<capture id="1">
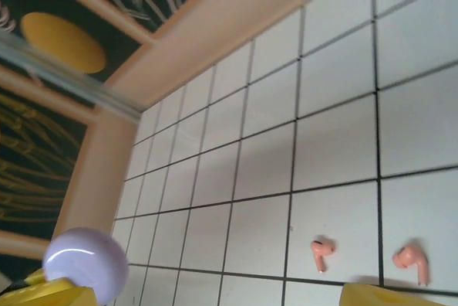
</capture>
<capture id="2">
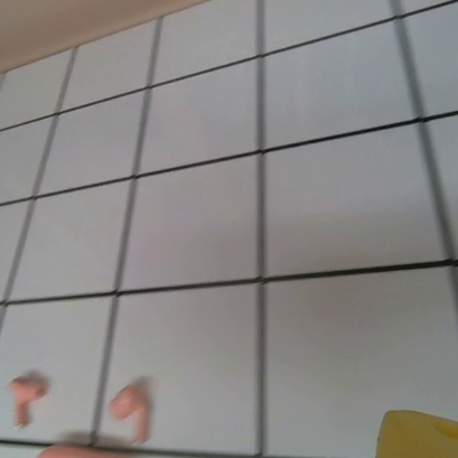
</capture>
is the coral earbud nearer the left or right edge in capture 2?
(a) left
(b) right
a
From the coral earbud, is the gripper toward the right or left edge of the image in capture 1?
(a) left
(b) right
a
